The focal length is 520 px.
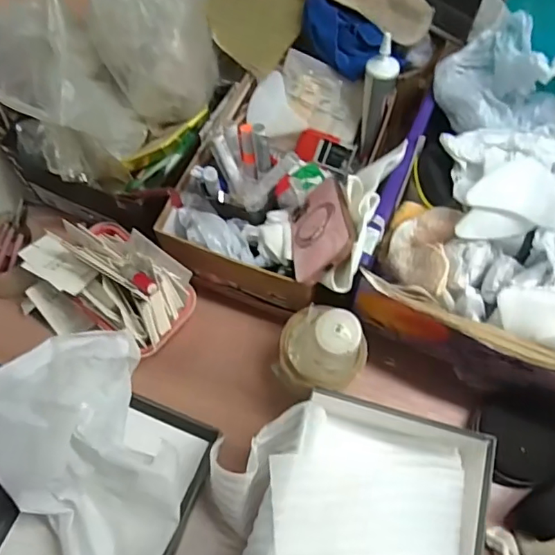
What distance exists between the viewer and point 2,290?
63.9 centimetres

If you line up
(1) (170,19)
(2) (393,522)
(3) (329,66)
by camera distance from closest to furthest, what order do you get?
(2) (393,522) < (1) (170,19) < (3) (329,66)

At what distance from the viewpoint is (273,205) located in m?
0.64

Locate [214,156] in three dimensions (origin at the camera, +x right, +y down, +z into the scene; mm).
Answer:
(-73, -141, 601)

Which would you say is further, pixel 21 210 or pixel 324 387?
pixel 21 210

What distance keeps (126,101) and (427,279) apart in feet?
1.36

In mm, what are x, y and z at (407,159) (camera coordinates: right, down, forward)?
(135, -122, 537)

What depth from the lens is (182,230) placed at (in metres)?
0.60

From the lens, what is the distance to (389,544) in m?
0.47

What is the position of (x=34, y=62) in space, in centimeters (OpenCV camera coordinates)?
(-26.2, -23.2, 55.9)

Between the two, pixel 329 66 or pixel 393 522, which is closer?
pixel 393 522

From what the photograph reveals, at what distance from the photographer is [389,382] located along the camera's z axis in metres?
0.60

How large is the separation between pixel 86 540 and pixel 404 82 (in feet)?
2.06

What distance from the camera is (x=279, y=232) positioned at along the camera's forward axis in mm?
576

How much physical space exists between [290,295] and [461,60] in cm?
31.1

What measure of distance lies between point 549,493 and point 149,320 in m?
0.44

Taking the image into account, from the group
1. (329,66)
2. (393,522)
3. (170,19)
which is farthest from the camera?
(329,66)

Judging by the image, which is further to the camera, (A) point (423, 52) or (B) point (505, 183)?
(A) point (423, 52)

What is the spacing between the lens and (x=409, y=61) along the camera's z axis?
650 mm

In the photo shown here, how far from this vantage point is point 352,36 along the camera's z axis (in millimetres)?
631

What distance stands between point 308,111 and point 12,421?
49.2 cm

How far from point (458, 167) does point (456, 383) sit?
24.8 centimetres

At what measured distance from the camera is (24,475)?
47.9 centimetres
